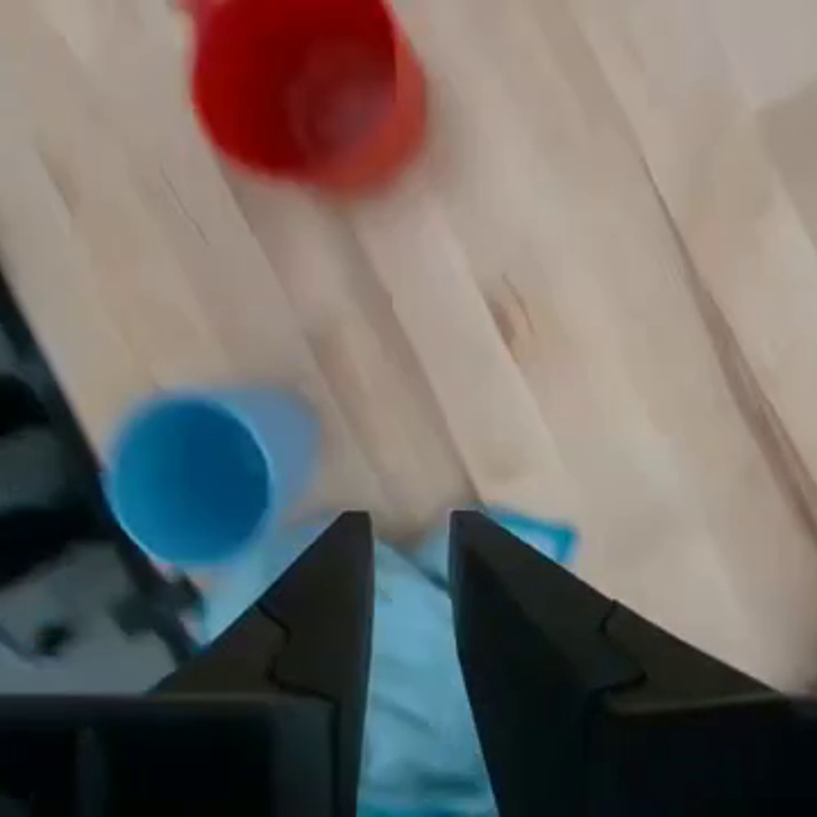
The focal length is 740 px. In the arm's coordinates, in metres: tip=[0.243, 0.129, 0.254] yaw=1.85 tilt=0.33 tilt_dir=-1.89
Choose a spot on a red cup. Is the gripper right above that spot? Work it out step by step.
Red cup: at (307, 89)
Where the gripper would land: (521, 357)
Error right in the picture ≈ -0.107 m
Error up in the picture ≈ 0.131 m
Picture right, in the arm's axes = (cos(yaw), sin(yaw)) = (cos(1.85), sin(1.85)) = (-0.276, 0.961)
Picture up, in the arm's axes = (-sin(yaw), cos(yaw)) = (-0.961, -0.276)
Move = error right × picture right + error up × picture up = -0.107 × (-0.276, 0.961) + 0.131 × (-0.961, -0.276) = (-0.096, -0.139) m
Goal = tip + move = (0.243, 0.129) + (-0.096, -0.139) = (0.147, -0.010) m
Length of the move = √((-0.096)² + (-0.139)²) = 0.169 m
Lined up (within 0.02 m)? 0.169 ≥ 0.02, so no
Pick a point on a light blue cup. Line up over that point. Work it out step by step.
Light blue cup: at (212, 445)
Where the gripper would land: (521, 357)
Error right in the picture ≈ -0.147 m
Error up in the picture ≈ -0.043 m
Picture right, in the arm's axes = (cos(yaw), sin(yaw)) = (cos(1.85), sin(1.85)) = (-0.276, 0.961)
Picture up, in the arm's axes = (-sin(yaw), cos(yaw)) = (-0.961, -0.276)
Move = error right × picture right + error up × picture up = -0.147 × (-0.276, 0.961) + (-0.043) × (-0.961, -0.276) = (0.082, -0.129) m
Goal = tip + move = (0.243, 0.129) + (0.082, -0.129) = (0.325, 0.000) m
Length of the move = √(0.082² + (-0.129)²) = 0.153 m
Lined up already (within 0.02 m)? 0.153 ≥ 0.02, so no
